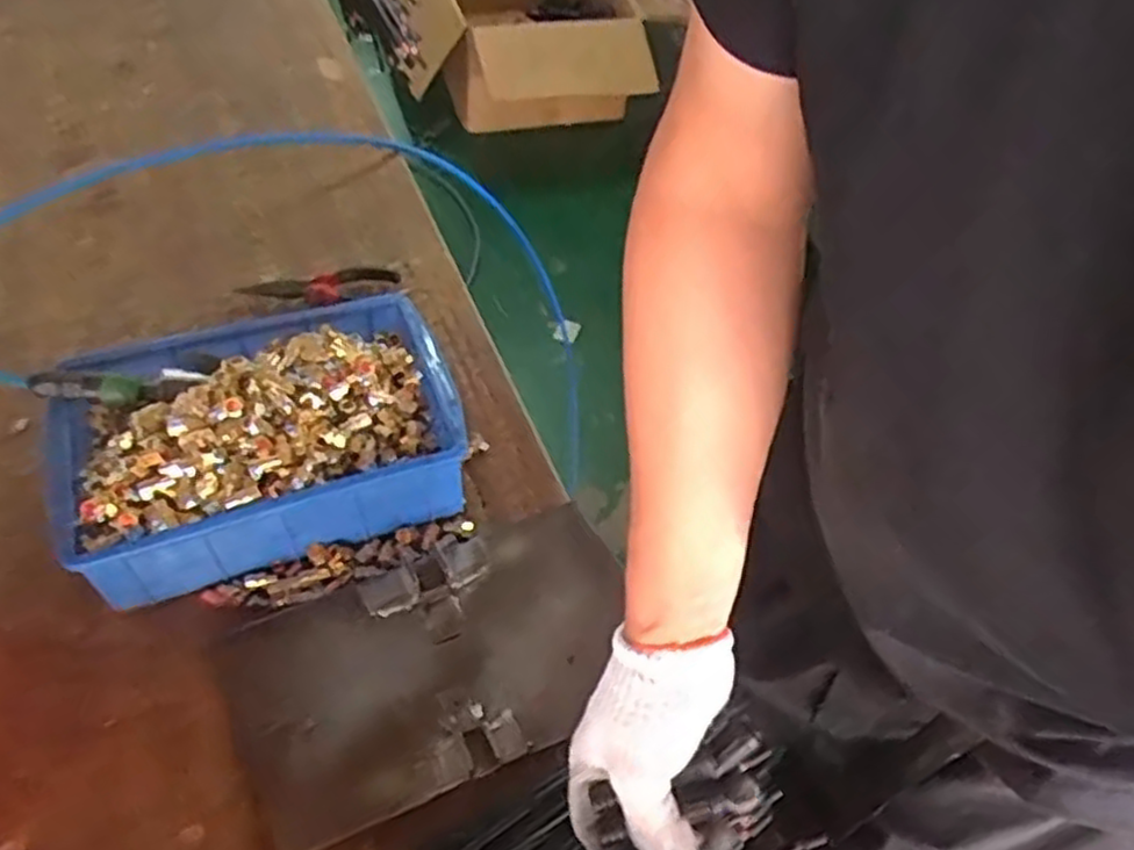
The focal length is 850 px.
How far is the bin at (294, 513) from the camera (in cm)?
67.3
